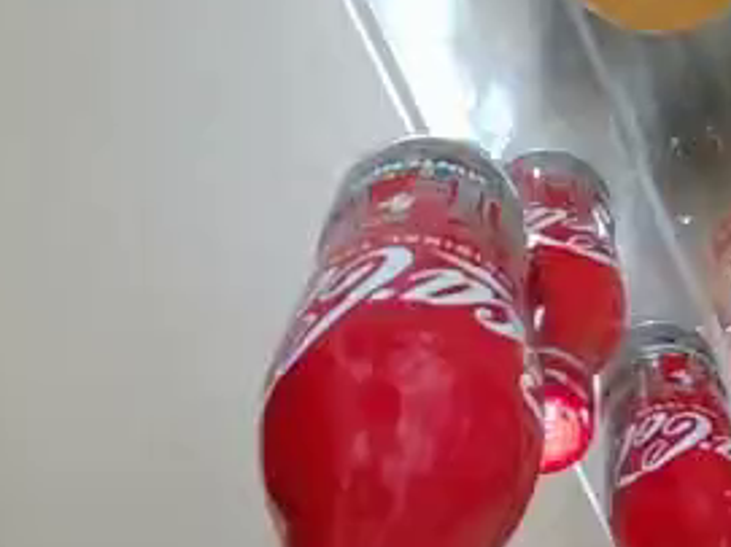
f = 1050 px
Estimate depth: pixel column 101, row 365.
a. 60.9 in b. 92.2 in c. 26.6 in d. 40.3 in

c. 26.6 in

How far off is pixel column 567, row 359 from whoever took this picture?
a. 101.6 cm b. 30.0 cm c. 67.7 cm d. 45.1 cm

b. 30.0 cm

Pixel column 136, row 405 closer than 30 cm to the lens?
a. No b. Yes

a. No

